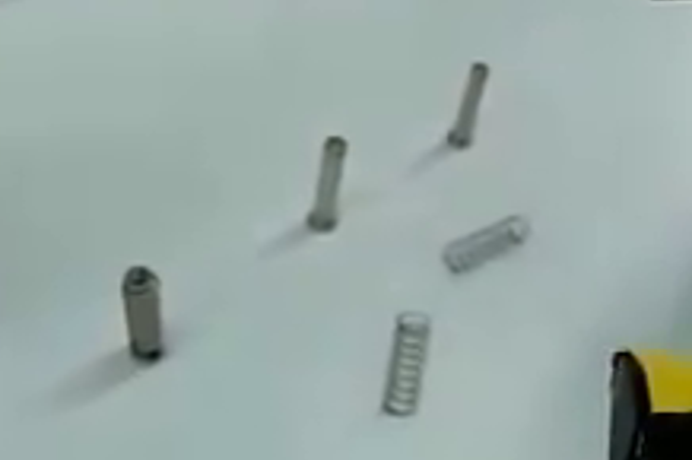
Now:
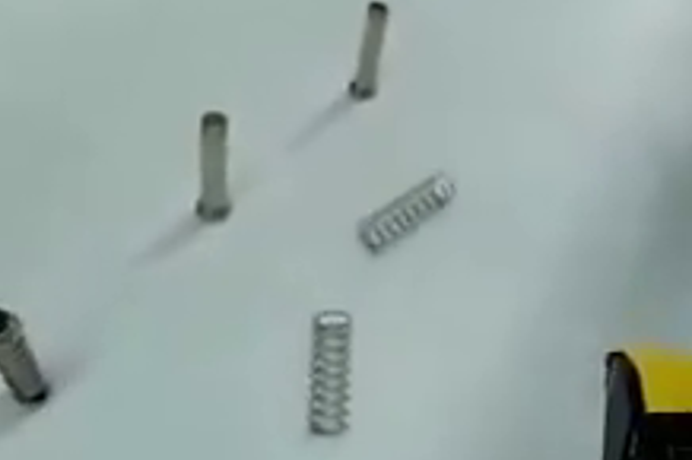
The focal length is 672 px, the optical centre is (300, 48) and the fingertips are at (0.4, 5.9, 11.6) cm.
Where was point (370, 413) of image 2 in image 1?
[437, 403]
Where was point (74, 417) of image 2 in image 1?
[179, 378]
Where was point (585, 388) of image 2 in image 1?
[599, 395]
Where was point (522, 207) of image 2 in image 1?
[587, 252]
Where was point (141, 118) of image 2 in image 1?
[255, 147]
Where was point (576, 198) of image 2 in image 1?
[635, 248]
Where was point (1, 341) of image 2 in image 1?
[139, 293]
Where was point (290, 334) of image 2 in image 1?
[376, 330]
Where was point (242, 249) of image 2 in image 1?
[344, 256]
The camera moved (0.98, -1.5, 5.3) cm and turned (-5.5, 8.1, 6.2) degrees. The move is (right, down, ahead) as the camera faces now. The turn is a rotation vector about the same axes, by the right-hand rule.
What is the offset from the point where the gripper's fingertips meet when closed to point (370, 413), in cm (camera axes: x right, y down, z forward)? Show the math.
Same point in image 1: (437, 403)
Lens distortion: large, but it mostly cancels out here
With the camera's turn undone = (437, 403) rotated by (5.5, -8.1, -6.2) degrees = (368, 307)
Parallax in y = 307 - 413 = -106 px
Pixels from centre = 307 - 48 = 259 px
Depth = (focal length · move down - pixels from centre · move ahead) / parallax = (672 · (-1.5) - 259 · 5.3) / (-106) = (-1008 - 1372.7) / (-106) = -2380.7 / (-106) = 22.5 cm
Right of the camera ≈ 2.6 cm
Down from the camera ≈ 13.7 cm
From the fingertips = (right, down, depth) - fingertips = (2.6, 13.7, 22.5) - (0.4, 5.9, 11.6) = (2.2, 7.8, 10.9) cm
Between the fingers? no
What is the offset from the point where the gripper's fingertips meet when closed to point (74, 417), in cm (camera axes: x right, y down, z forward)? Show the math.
Same point in image 1: (179, 378)
Lens distortion: too large to triangulate
Estimated depth ≈ 21.7 cm
Right of the camera ≈ -8.6 cm
Down from the camera ≈ 14.0 cm
From the fingertips = (right, down, depth) - fingertips = (-8.6, 14.0, 21.7) - (0.4, 5.9, 11.6) = (-9.0, 8.1, 10.1) cm
Between the fingers? no
